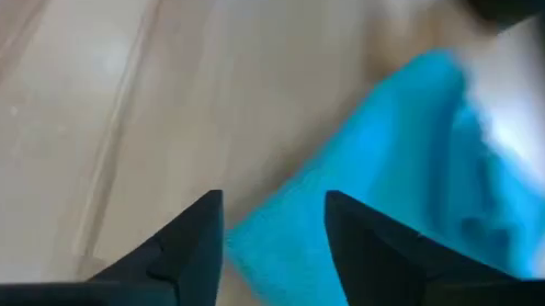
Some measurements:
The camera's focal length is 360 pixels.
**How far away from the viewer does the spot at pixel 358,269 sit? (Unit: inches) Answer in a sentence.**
Seen from the camera, the spot at pixel 358,269 lies at a depth of 3.3 inches.

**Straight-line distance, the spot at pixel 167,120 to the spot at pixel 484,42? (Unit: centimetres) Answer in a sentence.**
The vector from the spot at pixel 167,120 to the spot at pixel 484,42 has a length of 29.3 centimetres.

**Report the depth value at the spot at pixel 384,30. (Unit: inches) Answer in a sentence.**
The camera is separated from the spot at pixel 384,30 by 10.9 inches.

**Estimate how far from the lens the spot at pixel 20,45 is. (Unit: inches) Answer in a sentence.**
The spot at pixel 20,45 has a depth from the camera of 6.6 inches.

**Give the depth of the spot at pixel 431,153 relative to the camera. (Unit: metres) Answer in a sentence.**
Relative to the camera, the spot at pixel 431,153 sits at a depth of 0.236 metres.

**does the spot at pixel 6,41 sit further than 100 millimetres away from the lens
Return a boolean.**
true

